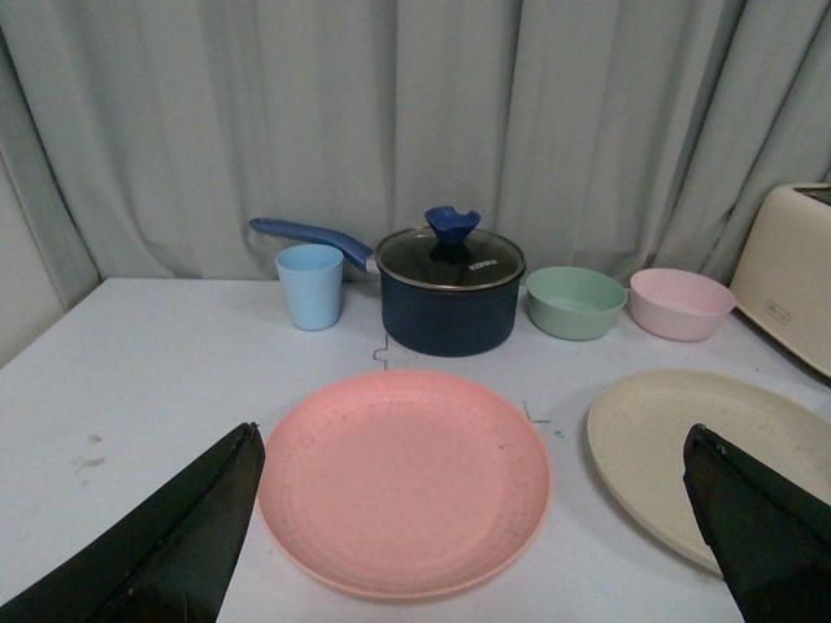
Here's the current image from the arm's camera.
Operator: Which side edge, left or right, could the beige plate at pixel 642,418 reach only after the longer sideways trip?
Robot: Left.
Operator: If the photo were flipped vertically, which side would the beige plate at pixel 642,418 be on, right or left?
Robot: Right.
